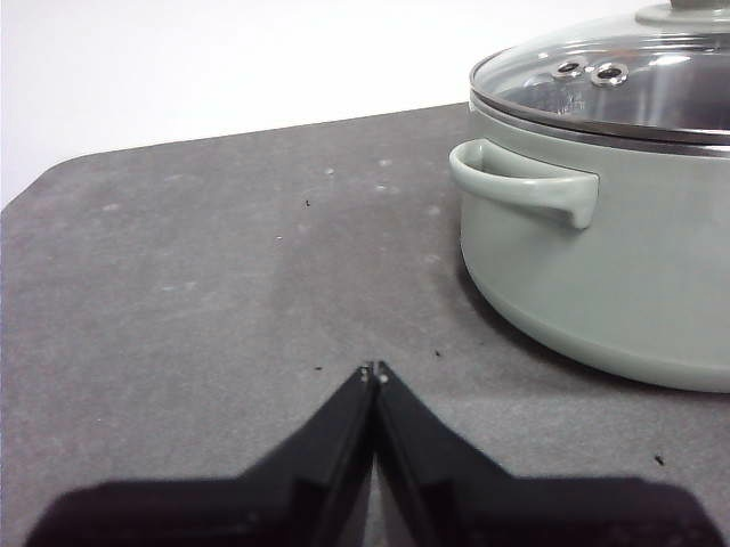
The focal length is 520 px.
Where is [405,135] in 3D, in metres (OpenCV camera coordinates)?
(0.040, -0.175, 0.649)

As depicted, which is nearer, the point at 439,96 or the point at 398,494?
the point at 398,494

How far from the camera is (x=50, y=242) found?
50.4 centimetres

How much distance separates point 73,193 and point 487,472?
2.176 feet

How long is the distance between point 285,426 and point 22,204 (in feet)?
1.681

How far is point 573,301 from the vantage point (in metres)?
0.257

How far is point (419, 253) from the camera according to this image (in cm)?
41.6

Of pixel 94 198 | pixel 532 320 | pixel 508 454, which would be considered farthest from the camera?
pixel 94 198

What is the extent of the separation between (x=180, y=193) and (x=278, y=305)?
272 millimetres

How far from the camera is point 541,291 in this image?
0.880 ft

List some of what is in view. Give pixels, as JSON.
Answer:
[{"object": "lid", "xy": [639, 80]}]

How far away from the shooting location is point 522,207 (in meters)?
0.252

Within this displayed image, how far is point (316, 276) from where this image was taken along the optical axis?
0.404 metres

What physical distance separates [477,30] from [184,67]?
40.6cm

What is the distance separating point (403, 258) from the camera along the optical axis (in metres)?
0.414

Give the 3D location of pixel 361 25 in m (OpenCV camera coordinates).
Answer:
(-0.017, -0.339, 0.709)

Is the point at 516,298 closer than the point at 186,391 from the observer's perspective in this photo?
Yes

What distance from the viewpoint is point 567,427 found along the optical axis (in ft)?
0.855
